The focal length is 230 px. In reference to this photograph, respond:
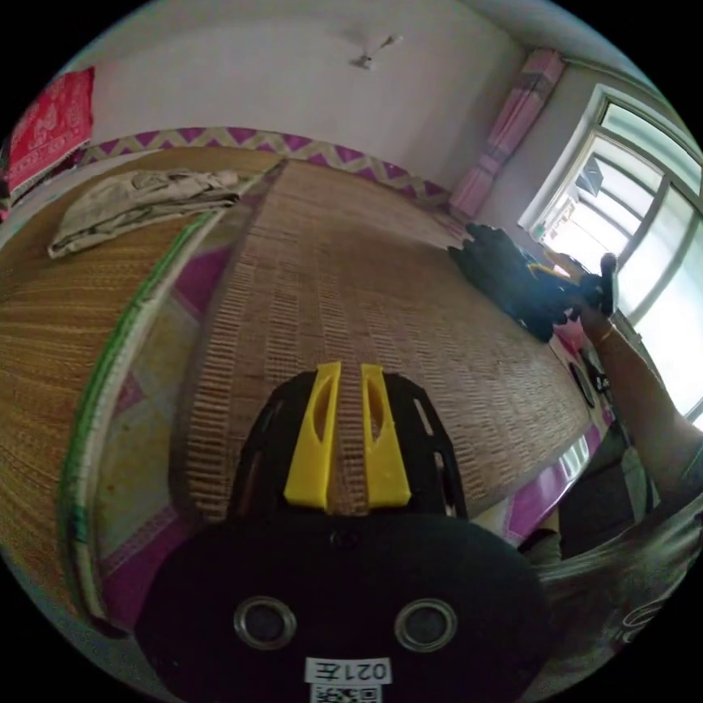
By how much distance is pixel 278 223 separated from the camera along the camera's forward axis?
20.97 inches

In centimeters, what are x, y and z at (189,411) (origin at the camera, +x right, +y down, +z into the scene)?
(-16.8, 6.0, 19.7)

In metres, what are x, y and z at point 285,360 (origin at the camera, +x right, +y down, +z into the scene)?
(-0.084, 0.011, 0.285)

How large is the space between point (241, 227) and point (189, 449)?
51.9 centimetres

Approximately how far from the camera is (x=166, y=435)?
0.185 metres

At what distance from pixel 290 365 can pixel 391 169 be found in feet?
7.814

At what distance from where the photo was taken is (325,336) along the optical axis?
1.105ft

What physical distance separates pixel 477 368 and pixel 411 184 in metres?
2.306

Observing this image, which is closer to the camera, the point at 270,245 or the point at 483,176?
the point at 270,245

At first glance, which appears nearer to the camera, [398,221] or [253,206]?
[253,206]

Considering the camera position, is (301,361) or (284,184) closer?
(301,361)

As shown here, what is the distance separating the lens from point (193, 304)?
0.990 ft

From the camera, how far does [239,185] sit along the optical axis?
2.062 feet

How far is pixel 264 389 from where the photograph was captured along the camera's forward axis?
0.248 meters

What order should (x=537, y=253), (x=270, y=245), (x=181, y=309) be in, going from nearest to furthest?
(x=181, y=309) < (x=270, y=245) < (x=537, y=253)

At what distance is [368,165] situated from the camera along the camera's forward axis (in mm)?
1746

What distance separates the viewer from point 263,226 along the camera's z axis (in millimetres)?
498

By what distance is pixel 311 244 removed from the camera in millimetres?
506

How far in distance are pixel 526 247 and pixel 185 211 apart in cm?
217.3

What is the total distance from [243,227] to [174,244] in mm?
197

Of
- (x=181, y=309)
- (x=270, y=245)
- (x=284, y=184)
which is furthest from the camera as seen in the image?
(x=284, y=184)

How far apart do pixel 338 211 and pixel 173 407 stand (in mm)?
800

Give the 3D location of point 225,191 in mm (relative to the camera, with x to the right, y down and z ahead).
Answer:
(-340, -436, 480)
